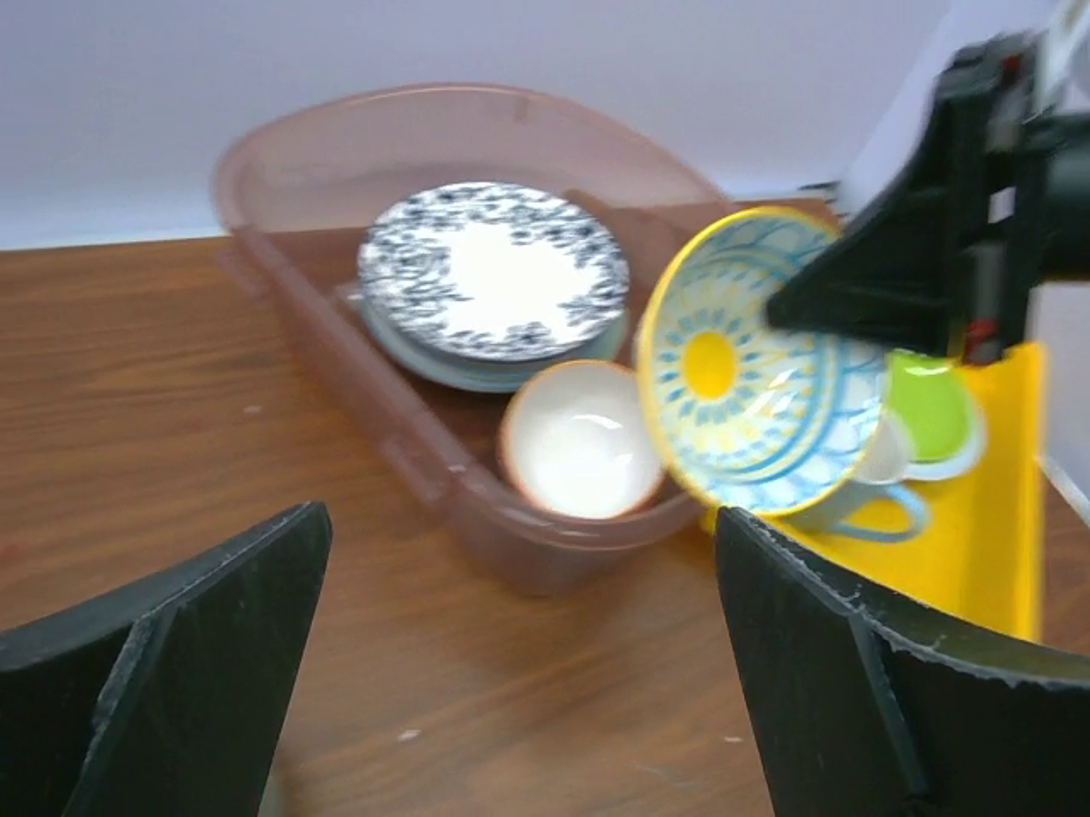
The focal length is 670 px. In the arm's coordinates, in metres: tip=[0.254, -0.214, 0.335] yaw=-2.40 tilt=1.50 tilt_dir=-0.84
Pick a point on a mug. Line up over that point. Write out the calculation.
Mug: at (876, 480)
Going straight down, the gripper lands at: (438, 776)
Offset right in the image ≈ 0.278 m
Offset up in the image ≈ 0.172 m
Image right, in the arm's axes = (cos(yaw), sin(yaw)) = (cos(-2.40), sin(-2.40)) = (-0.737, -0.675)
Image up, in the arm's axes = (-sin(yaw), cos(yaw)) = (0.675, -0.737)
Move = offset right × image right + offset up × image up = 0.278 × (-0.737, -0.675) + 0.172 × (0.675, -0.737) = (-0.089, -0.314) m
New position = tip + move = (0.254, -0.214) + (-0.089, -0.314) = (0.165, -0.528) m
Distance to move = √((-0.089)² + (-0.314)²) = 0.326 m
Already lined up (within 0.02 m)? 0.326 ≥ 0.02, so no
